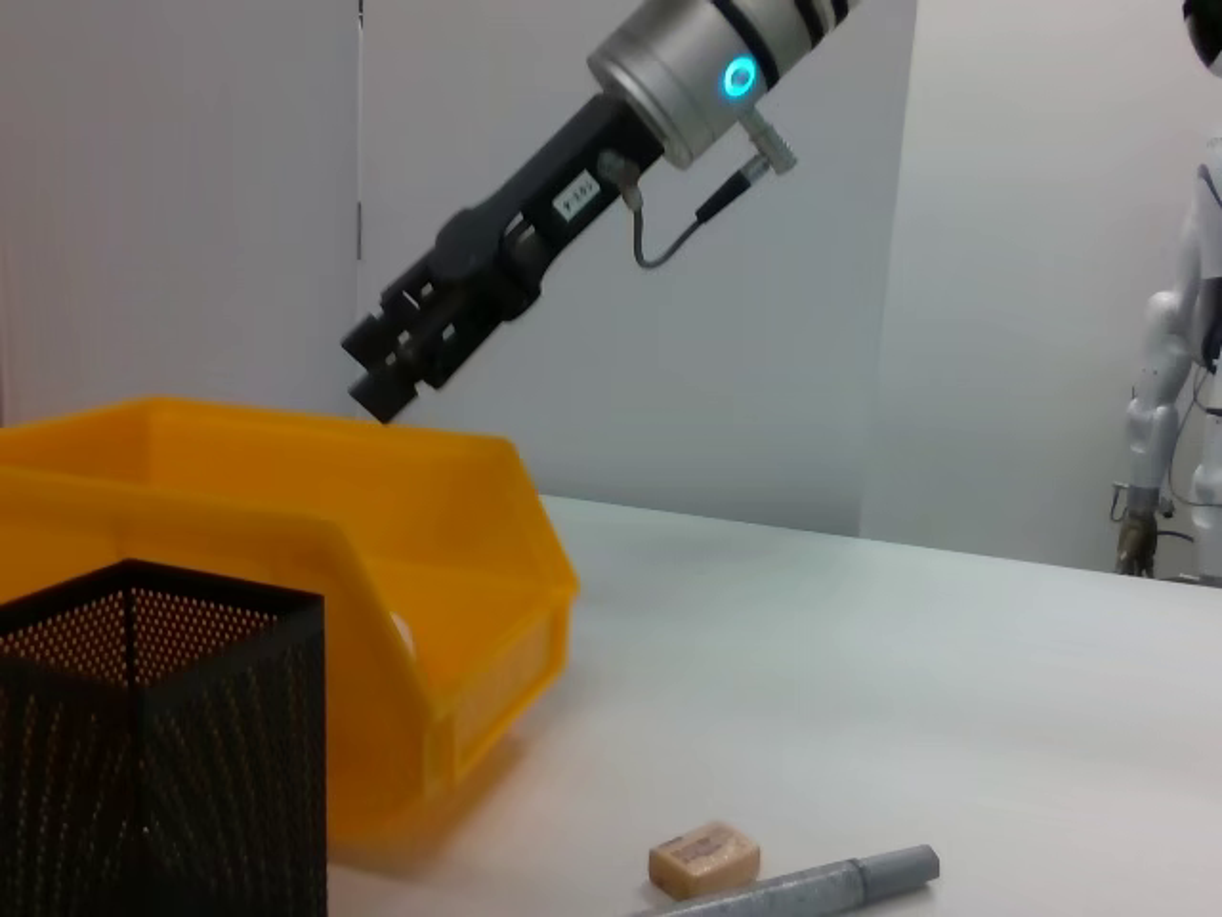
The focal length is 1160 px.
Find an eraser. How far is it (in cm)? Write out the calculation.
Position in the image: (715, 858)
Edges: (649, 874), (758, 847)
Size in the image = √((758 − 649)² + (874 − 847)²) = 112 px
Real size ≈ 3.7 cm
Depth = focal length × real size ÷ size in the image = 1160 × 3.7 ÷ 112 = 38.3 cm
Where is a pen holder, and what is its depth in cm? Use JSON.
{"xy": [163, 744], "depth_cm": 27.0}
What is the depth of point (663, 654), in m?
0.579
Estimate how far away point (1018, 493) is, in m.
2.558
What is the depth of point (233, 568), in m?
0.379
